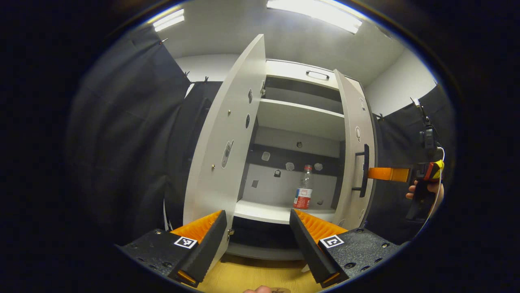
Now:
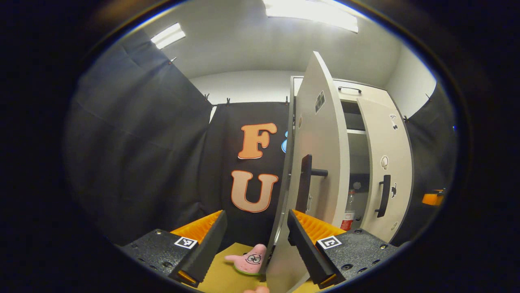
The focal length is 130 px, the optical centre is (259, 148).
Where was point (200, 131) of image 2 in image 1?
[174, 104]
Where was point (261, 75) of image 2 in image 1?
hidden
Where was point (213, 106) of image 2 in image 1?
[191, 83]
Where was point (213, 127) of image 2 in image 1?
[187, 102]
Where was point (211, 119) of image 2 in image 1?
[186, 94]
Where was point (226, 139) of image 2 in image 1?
[198, 114]
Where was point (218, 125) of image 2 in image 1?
[193, 100]
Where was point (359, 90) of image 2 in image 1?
[327, 76]
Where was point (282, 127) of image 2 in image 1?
hidden
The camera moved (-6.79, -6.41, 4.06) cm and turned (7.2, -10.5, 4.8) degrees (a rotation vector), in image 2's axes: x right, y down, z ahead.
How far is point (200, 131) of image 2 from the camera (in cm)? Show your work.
Same point in image 1: (174, 104)
Lens distortion: too large to triangulate
Depth ≈ 86.9 cm
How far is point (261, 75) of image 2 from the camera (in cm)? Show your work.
Same point in image 1: hidden, so can't triangulate
Depth ≈ 181.1 cm
